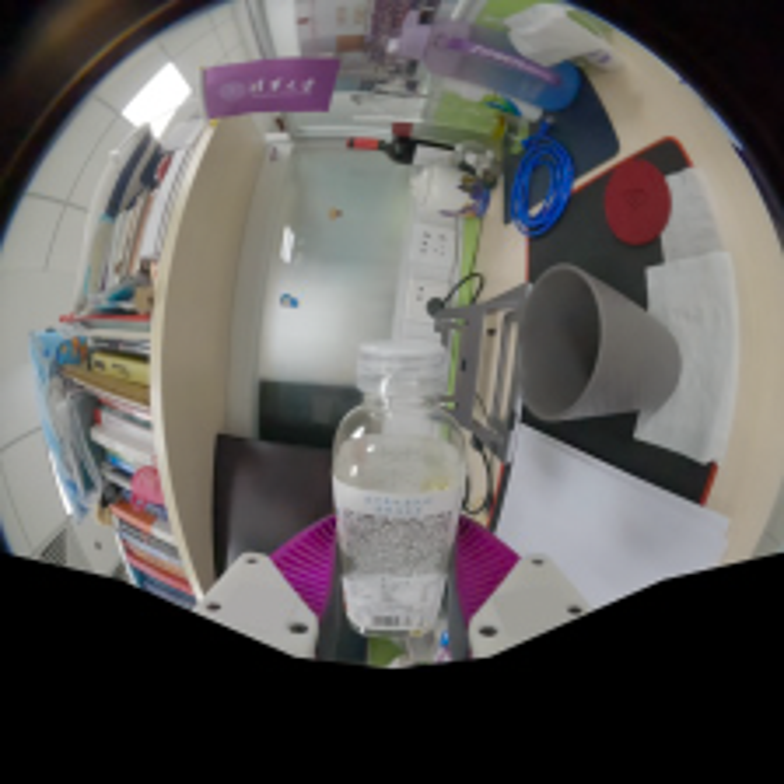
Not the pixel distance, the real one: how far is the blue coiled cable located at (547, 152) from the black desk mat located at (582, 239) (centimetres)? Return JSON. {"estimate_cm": 15.0}
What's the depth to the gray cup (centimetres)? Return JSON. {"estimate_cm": 18.1}
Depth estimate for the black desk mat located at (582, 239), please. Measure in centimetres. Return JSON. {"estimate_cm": 23.1}
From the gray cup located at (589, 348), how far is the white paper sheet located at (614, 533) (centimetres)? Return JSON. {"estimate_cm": 14.3}
